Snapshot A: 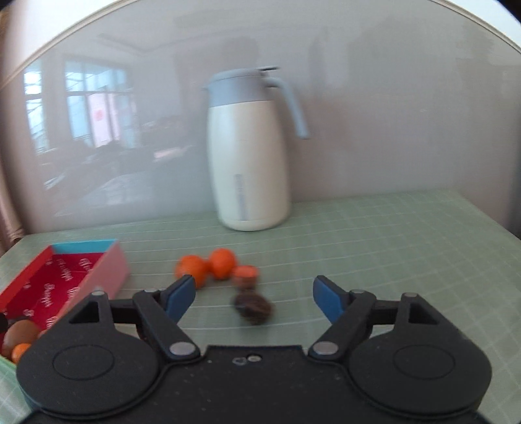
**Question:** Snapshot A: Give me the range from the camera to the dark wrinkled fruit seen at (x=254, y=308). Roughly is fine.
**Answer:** 21 cm.

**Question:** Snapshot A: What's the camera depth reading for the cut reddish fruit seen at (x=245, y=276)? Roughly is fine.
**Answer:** 26 cm or so.

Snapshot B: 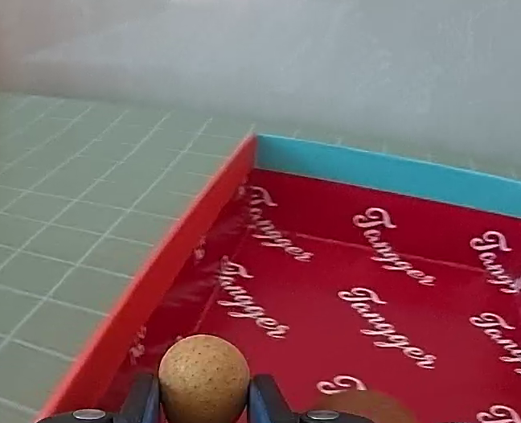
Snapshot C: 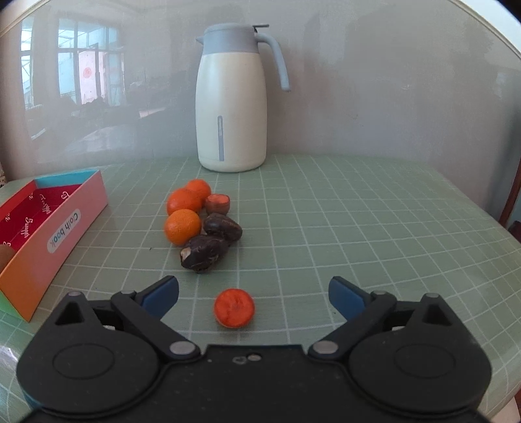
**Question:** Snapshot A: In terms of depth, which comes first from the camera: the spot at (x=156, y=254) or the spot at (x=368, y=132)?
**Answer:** I'd say the spot at (x=156, y=254).

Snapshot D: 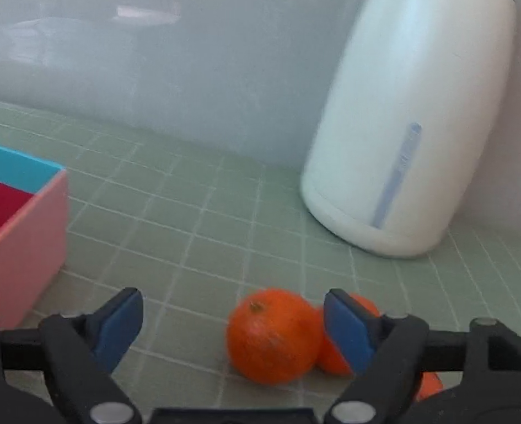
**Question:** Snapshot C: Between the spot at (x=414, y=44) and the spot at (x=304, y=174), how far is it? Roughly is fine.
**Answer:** That's roughly 45 cm.

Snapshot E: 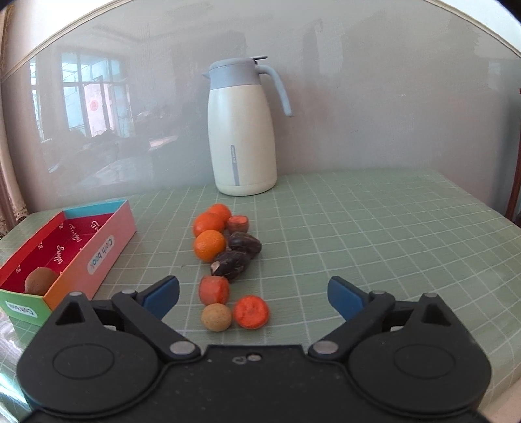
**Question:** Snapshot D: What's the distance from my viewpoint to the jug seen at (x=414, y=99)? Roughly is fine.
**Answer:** 24 cm, roughly.

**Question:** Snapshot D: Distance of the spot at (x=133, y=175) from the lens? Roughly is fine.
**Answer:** Roughly 30 cm from the viewpoint.

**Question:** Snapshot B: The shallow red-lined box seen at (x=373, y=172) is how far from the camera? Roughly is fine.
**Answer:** Close to 32 cm.

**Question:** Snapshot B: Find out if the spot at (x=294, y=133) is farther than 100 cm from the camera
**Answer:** No.

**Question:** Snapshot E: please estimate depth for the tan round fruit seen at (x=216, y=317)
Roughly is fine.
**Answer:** The depth is 19 cm.

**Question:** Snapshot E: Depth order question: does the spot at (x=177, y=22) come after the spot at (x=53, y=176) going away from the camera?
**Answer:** No.

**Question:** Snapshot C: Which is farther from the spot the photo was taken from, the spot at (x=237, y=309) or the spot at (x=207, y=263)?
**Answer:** The spot at (x=207, y=263) is deeper.

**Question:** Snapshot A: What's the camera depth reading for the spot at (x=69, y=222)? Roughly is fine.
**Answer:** 54 cm.

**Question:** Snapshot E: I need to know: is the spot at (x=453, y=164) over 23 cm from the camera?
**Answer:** Yes.

